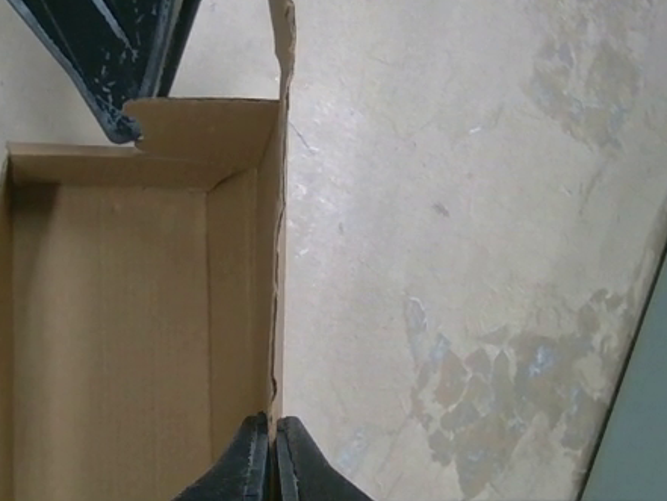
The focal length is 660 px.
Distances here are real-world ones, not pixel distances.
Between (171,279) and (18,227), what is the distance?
2.68 inches

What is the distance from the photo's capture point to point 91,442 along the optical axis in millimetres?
270

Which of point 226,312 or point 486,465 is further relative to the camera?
point 486,465

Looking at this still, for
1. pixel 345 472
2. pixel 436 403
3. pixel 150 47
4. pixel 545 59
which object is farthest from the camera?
pixel 545 59

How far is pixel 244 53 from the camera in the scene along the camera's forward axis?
12.96 inches

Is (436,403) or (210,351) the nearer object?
(210,351)

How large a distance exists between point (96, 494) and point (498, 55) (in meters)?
0.322

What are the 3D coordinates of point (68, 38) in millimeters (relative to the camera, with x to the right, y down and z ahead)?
(-83, -66, 202)

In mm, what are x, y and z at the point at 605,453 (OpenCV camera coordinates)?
(157, 118, 387)

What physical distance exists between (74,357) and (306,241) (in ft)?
0.411

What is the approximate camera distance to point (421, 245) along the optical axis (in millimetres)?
363

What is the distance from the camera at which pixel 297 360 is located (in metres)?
0.323

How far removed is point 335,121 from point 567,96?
0.536ft

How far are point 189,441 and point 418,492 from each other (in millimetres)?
133

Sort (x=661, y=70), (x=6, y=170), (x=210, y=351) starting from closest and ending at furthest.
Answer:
(x=6, y=170)
(x=210, y=351)
(x=661, y=70)

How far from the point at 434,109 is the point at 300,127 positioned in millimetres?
84

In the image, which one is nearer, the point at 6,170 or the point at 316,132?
the point at 6,170

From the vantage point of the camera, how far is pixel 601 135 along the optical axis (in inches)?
16.93

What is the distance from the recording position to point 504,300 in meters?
0.383

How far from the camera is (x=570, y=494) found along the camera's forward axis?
39.0 cm

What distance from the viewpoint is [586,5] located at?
43.6 cm

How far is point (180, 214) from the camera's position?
0.962 feet

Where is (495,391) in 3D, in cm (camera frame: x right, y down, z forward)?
(9.0, 8.0, 37.4)
